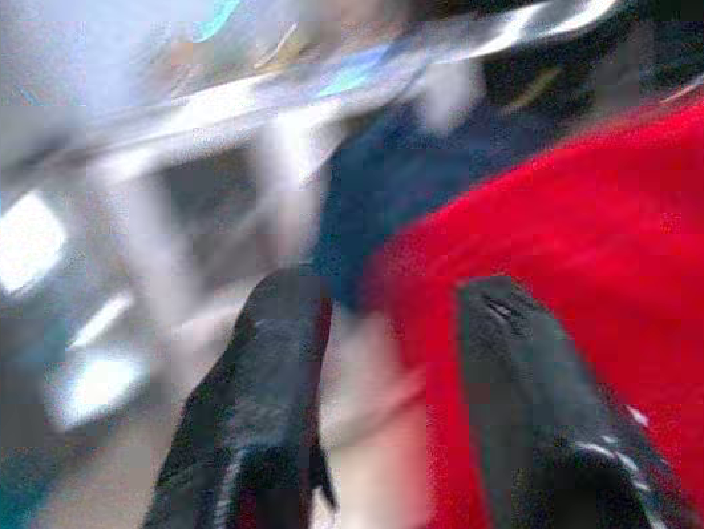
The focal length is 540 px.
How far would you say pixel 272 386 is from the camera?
0.07 meters

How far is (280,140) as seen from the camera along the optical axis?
945 mm

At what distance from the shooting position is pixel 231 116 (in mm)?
901

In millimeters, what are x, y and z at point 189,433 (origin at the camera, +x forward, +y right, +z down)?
(62, -19, 19)

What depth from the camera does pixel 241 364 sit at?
0.07 m

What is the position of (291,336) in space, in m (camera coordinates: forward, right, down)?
(0.074, -0.008, 0.010)

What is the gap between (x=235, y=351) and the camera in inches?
2.82

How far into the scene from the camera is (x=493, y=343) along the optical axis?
7.8 centimetres

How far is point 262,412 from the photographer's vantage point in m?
0.06

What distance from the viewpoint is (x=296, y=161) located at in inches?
37.61

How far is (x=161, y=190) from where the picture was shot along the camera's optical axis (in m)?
0.93

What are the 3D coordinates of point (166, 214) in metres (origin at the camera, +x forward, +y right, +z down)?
(0.944, -0.326, -0.088)
